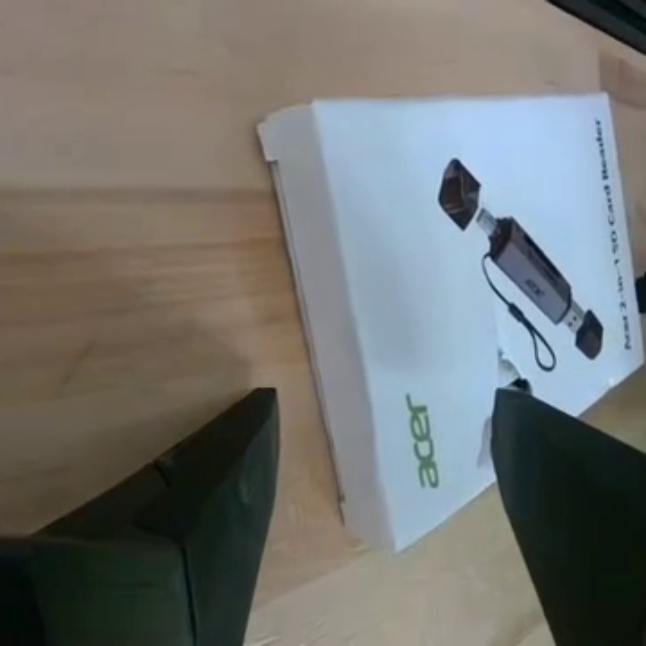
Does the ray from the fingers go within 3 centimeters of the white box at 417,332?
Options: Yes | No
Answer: Yes
